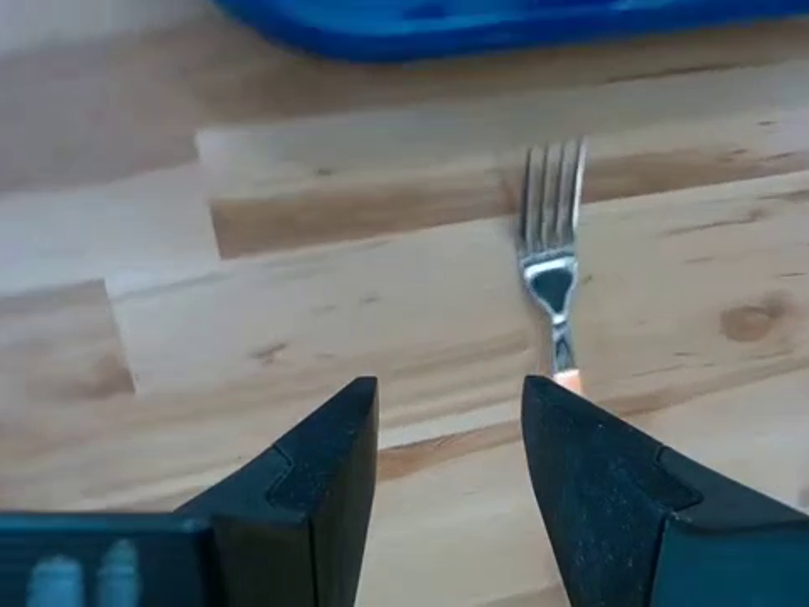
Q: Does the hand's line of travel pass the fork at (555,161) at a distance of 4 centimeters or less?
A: no
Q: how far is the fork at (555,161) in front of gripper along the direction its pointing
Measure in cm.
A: 12.1 centimeters
